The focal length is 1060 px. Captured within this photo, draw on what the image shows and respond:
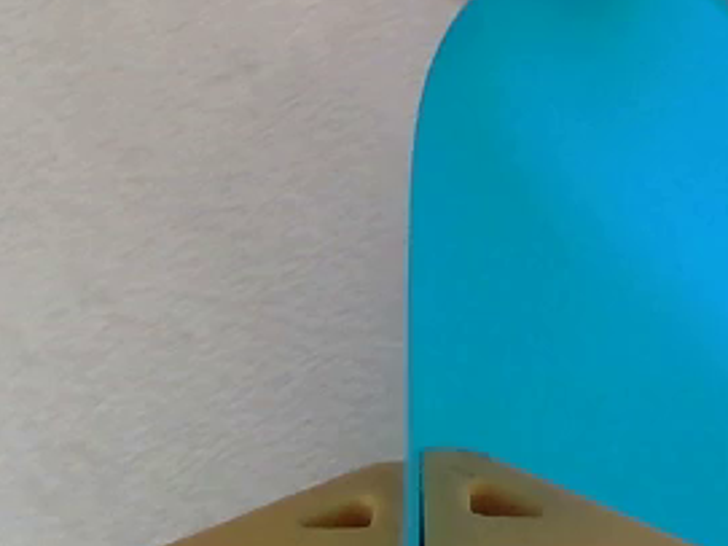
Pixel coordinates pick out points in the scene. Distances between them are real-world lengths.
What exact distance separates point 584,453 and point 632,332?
0.018 meters

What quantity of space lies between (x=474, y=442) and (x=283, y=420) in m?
0.025

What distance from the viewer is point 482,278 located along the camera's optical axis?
0.148 meters

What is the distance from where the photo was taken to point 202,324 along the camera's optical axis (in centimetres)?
14.6

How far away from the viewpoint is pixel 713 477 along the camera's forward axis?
0.144 meters

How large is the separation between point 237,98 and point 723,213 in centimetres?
7.2

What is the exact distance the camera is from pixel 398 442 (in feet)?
0.468

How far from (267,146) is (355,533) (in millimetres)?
82

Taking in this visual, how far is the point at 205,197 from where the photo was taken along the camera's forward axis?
0.149m

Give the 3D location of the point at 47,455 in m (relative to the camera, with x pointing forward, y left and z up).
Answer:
(0.142, 0.040, -0.023)

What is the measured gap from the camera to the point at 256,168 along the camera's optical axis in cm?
15.0

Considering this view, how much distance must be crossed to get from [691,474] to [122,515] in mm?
74

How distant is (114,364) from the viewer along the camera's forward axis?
0.474 ft

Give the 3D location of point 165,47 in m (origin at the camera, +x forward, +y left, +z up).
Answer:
(0.154, 0.029, 0.033)

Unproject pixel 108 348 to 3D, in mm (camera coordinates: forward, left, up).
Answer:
(145, 34, -10)

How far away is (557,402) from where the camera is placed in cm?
14.5

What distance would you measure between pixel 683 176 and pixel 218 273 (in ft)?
0.221

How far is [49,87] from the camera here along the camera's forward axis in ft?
0.500
